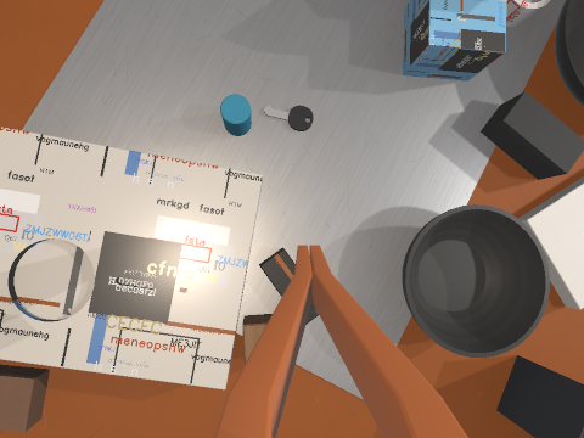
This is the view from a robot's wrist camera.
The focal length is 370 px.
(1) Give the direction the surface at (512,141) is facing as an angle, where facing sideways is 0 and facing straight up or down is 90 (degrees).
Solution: about 0 degrees
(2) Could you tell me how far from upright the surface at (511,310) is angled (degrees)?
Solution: about 30 degrees
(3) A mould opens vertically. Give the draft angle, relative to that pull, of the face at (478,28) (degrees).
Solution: about 90 degrees
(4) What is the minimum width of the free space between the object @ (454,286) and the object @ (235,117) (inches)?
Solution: about 5.3 inches
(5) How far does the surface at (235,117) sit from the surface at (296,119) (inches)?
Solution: about 2.0 inches
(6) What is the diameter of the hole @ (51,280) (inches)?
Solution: about 1.9 inches
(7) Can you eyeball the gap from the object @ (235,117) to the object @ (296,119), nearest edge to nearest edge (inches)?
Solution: about 0.4 inches
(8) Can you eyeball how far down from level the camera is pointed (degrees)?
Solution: about 84 degrees
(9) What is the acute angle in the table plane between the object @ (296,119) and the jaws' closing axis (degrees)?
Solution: about 3 degrees
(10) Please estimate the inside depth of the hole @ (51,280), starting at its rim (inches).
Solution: about 0.2 inches
